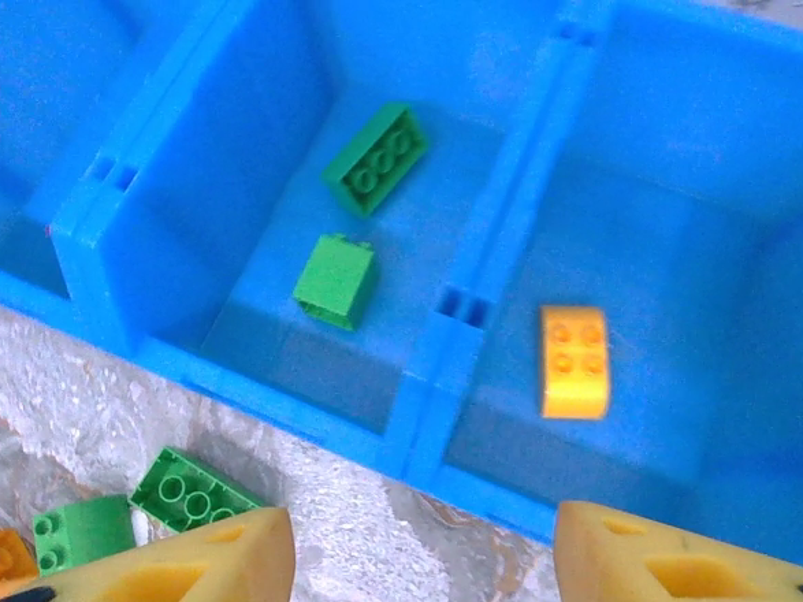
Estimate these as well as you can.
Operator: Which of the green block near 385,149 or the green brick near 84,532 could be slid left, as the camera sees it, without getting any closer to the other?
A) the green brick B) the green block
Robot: A
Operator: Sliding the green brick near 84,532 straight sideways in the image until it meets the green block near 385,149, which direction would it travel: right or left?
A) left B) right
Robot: B
